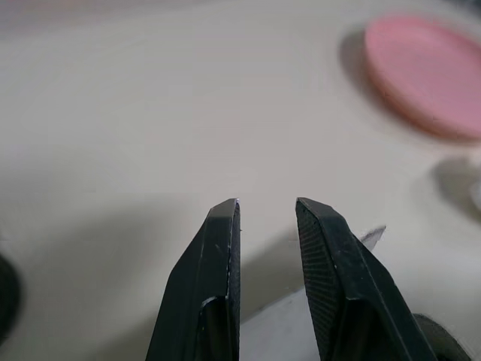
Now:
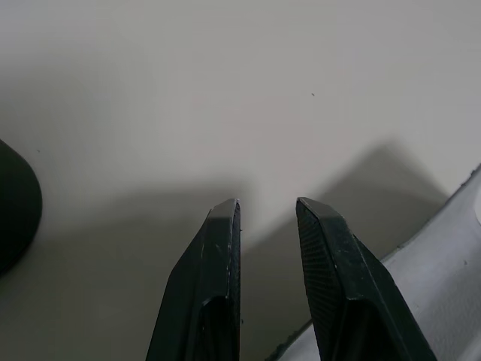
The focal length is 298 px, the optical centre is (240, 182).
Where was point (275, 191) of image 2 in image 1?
hidden
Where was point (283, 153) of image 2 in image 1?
hidden
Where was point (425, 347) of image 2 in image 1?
on the gripper
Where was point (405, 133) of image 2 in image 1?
hidden
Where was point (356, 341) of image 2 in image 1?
on the gripper
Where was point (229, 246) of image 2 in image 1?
on the gripper
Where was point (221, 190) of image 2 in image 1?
hidden
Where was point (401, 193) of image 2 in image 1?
hidden
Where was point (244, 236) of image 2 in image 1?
hidden
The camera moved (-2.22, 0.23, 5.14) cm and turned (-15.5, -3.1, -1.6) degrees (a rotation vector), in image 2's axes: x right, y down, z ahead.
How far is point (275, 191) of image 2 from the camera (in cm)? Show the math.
Same point in image 1: hidden, so can't triangulate
Estimated depth ≈ 12.7 cm
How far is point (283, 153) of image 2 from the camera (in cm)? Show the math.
Same point in image 1: hidden, so can't triangulate
Estimated depth ≈ 13.4 cm
